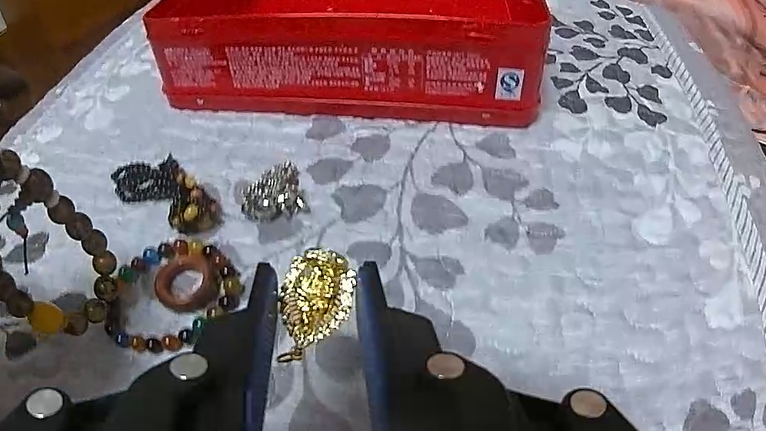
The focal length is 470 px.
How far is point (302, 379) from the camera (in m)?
0.169
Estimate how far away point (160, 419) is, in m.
0.064
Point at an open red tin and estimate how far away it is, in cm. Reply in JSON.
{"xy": [354, 21], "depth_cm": 24.0}
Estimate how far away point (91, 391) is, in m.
0.168
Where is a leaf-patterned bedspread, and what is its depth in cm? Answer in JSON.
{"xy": [584, 245], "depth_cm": 19.5}
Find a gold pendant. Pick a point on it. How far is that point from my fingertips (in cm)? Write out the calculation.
Where the fingertips would meet: pixel (320, 294), depth ≈ 12.9 cm
Gold pendant: pixel (317, 291), depth ≈ 11.9 cm
Ahead = object depth − fingertip depth = 11.9 − 12.9 = -1.0 cm
Right of the fingertips ≈ -0.1 cm
Down from the fingertips ≈ -0.4 cm
Straight-line distance = √(ahead² + right² + down²) = √((-1.0)² + (-0.1)² + (-0.4)²) = 1.1 cm
